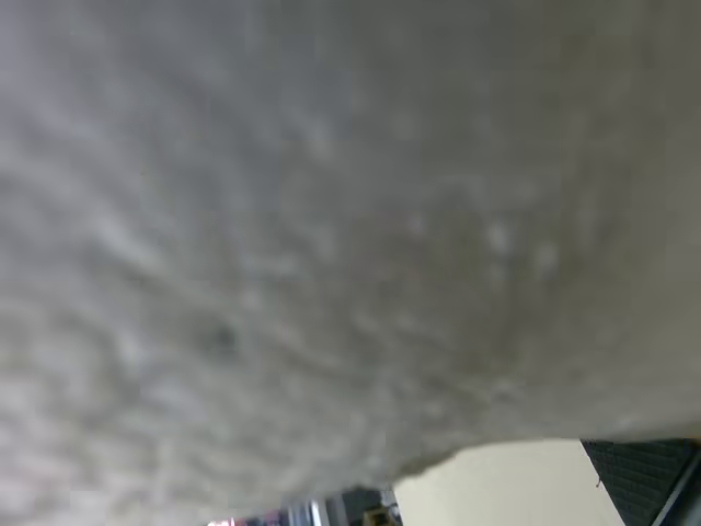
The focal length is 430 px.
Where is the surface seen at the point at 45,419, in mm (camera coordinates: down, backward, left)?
(18, -49, 35)

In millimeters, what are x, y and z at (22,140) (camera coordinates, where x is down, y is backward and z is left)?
(-11, -39, 30)

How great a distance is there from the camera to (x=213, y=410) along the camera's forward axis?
2.25 inches

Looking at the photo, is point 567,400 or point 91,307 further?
point 567,400

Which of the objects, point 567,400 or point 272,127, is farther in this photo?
point 567,400

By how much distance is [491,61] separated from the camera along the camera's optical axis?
41mm

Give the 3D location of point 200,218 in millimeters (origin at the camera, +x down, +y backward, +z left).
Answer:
(-5, -43, 15)

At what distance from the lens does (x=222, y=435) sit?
59mm

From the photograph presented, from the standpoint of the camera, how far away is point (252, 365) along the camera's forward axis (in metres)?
0.056

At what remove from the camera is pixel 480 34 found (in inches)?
1.56

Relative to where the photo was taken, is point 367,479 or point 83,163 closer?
point 83,163

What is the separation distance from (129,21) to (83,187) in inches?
0.62

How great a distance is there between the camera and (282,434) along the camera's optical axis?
0.062m

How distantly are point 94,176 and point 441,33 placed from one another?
35 millimetres

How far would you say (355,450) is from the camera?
0.069 meters

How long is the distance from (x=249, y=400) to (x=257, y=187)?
0.100 ft

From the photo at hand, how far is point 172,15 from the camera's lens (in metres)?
0.037

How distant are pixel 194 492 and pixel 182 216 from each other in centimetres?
4.4

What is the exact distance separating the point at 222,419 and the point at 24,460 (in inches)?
0.86

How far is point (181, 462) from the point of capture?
5.9 cm
